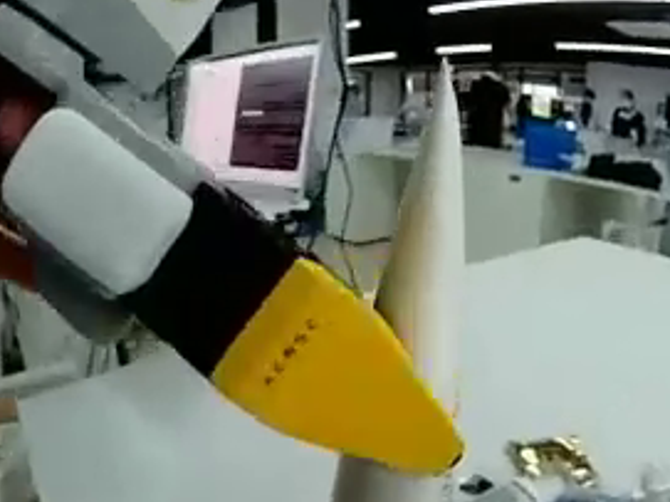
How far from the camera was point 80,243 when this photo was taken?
0.082 metres

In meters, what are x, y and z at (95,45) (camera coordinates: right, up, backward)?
(-0.062, 0.055, -0.119)

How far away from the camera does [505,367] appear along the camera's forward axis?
1.757ft

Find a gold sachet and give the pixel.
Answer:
(552, 463)

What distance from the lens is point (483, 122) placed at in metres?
4.701

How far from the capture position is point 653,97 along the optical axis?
16.305 ft

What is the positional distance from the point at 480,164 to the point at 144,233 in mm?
2988

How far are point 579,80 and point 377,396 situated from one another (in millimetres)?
6278

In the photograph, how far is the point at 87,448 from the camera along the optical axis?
40.4 centimetres

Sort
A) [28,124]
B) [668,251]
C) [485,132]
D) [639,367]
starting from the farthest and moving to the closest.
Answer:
1. [485,132]
2. [668,251]
3. [639,367]
4. [28,124]

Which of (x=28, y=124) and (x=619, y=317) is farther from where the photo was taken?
(x=619, y=317)

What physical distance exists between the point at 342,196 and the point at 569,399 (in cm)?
342.0

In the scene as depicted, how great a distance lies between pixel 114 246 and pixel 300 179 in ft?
2.158

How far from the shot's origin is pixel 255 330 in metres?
0.087

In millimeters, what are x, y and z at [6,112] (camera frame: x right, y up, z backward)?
(-64, 30, -86)

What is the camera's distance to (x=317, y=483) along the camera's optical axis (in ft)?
1.187

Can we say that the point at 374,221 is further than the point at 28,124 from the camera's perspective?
Yes

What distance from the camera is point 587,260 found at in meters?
0.956
